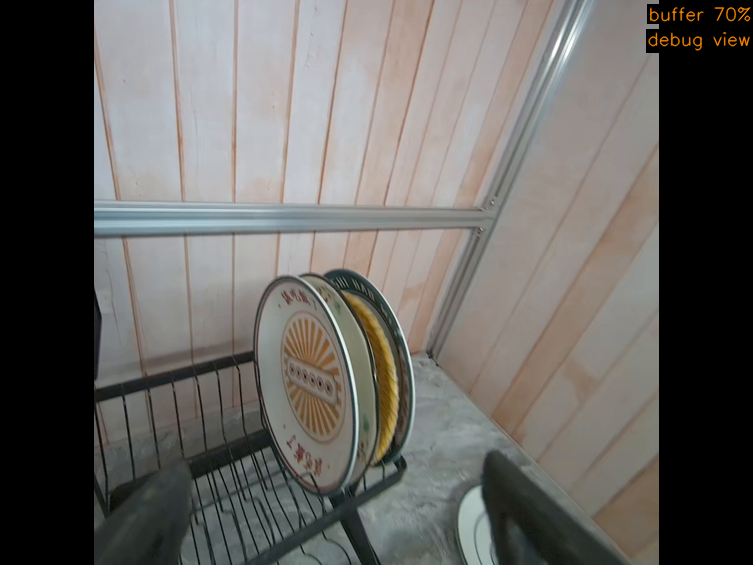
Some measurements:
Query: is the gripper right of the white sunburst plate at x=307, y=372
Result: yep
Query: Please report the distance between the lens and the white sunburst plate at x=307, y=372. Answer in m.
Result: 0.327 m
